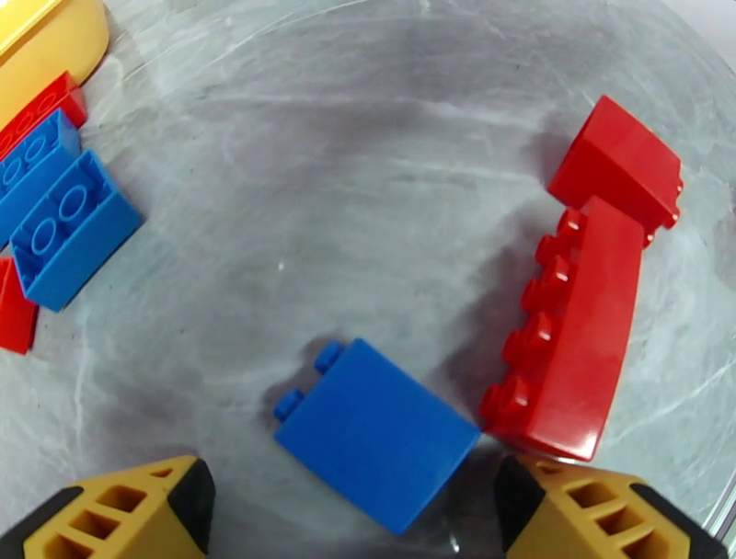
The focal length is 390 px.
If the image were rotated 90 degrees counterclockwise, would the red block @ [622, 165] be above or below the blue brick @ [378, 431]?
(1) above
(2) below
(1)
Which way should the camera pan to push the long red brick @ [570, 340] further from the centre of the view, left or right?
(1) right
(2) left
(2)
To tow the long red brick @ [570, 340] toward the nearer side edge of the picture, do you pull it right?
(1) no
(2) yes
(2)
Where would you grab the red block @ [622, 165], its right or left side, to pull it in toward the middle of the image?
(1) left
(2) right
(1)
